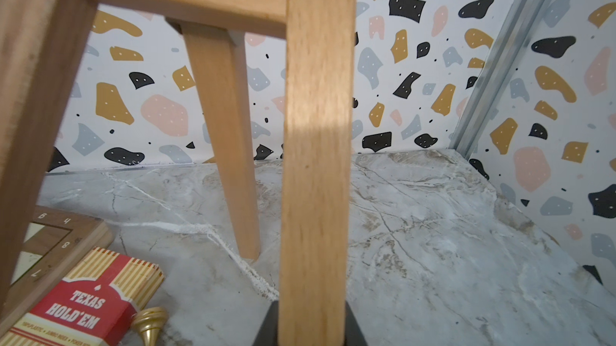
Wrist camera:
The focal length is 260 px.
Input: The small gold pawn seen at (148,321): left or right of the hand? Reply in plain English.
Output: Relative to the gripper, the small gold pawn seen at (148,321) is on the left.
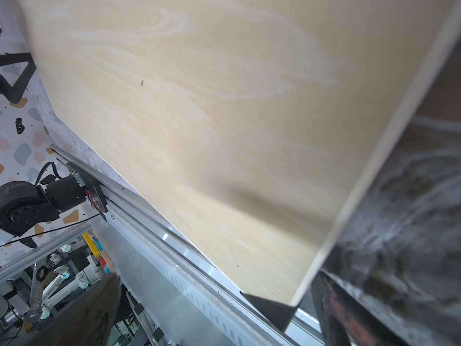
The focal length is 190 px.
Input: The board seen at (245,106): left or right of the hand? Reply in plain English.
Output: Relative to the gripper, the board seen at (245,106) is on the right.
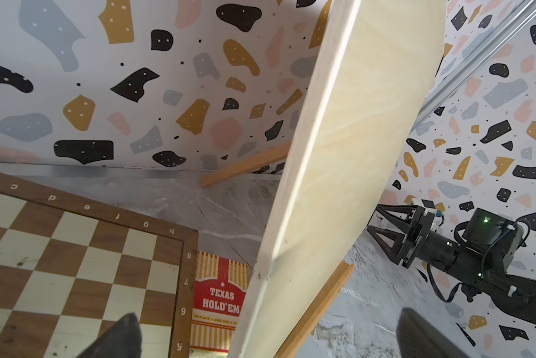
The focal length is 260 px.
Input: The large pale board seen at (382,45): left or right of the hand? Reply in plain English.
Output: Relative to the gripper, the large pale board seen at (382,45) is on the right.
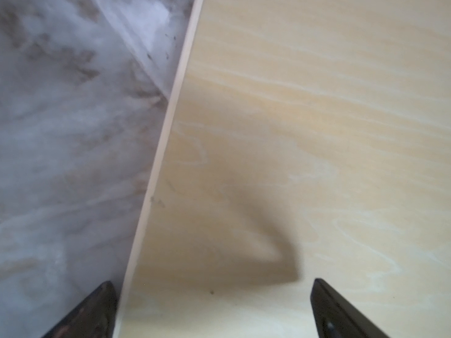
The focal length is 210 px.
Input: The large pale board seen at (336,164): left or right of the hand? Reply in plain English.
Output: Relative to the gripper, the large pale board seen at (336,164) is on the right.
